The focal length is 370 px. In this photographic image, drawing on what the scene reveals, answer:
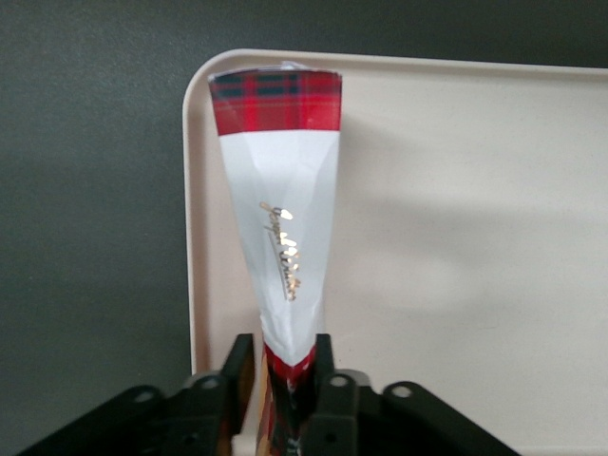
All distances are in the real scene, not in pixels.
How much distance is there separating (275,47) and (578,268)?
23.7cm

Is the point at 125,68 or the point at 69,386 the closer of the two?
the point at 125,68

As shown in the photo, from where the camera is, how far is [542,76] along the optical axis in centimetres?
21.2

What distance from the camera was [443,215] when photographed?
229 mm

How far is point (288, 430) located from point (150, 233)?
0.14 meters

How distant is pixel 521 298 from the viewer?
24.4cm

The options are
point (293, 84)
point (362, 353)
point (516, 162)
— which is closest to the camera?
point (293, 84)

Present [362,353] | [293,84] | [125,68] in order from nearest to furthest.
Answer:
[293,84], [125,68], [362,353]

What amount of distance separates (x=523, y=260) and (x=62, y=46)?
11.85 inches

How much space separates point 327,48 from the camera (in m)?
0.20

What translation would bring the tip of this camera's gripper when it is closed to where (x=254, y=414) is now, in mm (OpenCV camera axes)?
(-23, 70, 84)

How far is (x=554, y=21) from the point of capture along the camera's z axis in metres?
0.21

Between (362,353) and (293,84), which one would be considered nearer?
(293,84)

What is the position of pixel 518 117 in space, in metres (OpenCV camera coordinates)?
(0.126, -0.069, 0.218)

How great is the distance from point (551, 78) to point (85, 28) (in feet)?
0.86

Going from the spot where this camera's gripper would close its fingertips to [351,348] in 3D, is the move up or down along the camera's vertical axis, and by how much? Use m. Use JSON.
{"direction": "down", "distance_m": 0.024}

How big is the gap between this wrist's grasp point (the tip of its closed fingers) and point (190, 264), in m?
0.09

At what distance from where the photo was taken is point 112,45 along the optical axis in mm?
199

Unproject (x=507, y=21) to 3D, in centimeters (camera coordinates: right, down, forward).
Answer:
(11.3, -11.9, 20.6)

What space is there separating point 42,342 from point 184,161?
0.15m

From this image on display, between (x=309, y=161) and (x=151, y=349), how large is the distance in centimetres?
18.3

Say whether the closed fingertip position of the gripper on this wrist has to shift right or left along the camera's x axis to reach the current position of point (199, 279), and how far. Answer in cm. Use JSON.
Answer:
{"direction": "left", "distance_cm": 5.3}

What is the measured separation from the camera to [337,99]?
0.13 metres

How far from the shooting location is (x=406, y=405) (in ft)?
0.33

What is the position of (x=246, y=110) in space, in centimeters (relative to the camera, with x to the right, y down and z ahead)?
(-2.0, -4.1, 12.3)

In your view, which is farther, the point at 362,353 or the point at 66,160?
the point at 362,353

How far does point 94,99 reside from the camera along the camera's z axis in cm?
20.5
